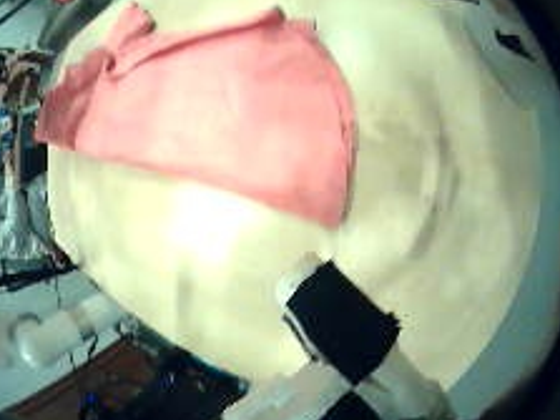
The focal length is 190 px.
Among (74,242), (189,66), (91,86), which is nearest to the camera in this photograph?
(189,66)

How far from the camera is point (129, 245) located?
268 millimetres

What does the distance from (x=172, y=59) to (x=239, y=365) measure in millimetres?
481

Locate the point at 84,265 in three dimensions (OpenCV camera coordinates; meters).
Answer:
(-0.531, 0.165, 0.332)

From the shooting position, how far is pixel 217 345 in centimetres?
26.4

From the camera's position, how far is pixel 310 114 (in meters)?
0.183

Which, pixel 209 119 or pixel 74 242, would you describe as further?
pixel 74 242

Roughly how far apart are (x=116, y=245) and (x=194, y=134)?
11.12 inches

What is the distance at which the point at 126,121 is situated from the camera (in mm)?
200

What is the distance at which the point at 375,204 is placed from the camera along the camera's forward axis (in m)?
0.188

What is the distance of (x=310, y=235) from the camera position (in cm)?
20.5

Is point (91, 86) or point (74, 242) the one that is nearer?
point (91, 86)

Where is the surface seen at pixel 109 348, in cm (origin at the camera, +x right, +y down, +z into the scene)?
(-130.7, 118.7, 90.2)

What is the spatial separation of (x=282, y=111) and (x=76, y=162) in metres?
0.486

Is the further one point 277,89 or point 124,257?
point 124,257

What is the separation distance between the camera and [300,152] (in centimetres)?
17.8

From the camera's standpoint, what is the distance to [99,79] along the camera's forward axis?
20.4cm

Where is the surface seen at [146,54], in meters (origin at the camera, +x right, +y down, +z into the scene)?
(-0.170, -0.222, 0.169)

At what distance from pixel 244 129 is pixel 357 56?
14.9cm

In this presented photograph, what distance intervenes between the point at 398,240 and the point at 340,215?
7.7 cm

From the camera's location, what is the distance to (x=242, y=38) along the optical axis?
166 mm

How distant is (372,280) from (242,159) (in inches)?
7.61

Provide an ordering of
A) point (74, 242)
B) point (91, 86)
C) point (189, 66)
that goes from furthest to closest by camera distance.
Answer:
1. point (74, 242)
2. point (91, 86)
3. point (189, 66)
